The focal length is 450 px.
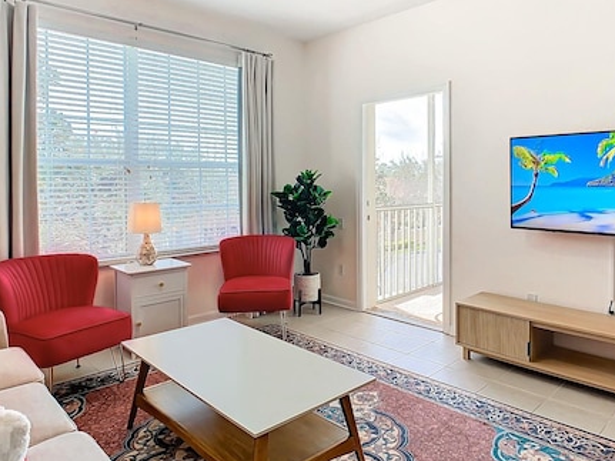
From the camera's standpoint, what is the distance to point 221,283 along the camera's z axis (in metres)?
4.37

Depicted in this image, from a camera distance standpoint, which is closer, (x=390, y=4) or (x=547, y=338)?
(x=547, y=338)

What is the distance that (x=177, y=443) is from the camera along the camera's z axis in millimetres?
2303

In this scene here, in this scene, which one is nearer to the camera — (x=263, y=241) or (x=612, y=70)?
(x=612, y=70)

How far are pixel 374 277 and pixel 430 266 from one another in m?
1.13

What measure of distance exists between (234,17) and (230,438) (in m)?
3.56

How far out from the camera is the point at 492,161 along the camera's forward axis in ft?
11.0

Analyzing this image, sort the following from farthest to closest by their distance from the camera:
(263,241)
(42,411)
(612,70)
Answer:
(263,241), (612,70), (42,411)

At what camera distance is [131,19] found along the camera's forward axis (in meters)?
3.61

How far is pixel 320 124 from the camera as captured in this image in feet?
15.4

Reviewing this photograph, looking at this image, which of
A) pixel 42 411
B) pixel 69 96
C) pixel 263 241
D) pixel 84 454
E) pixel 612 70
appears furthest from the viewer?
pixel 263 241

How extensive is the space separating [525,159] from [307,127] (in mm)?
2482

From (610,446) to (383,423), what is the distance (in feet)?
3.56

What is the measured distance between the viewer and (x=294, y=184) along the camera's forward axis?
479 cm

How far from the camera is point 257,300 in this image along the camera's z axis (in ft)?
11.8

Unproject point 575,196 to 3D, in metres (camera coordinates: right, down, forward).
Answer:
(1.72, -0.22, 2.77)

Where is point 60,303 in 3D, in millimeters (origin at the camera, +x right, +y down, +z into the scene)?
(-1606, 465, 3117)

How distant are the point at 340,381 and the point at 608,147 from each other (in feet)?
7.00

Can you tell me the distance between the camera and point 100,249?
3.61 metres

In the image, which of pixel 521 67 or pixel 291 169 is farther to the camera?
pixel 291 169

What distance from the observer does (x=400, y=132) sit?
5.03 meters

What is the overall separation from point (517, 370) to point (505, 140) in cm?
163

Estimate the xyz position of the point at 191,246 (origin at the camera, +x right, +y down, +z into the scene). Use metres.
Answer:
(-1.02, 0.13, 4.14)
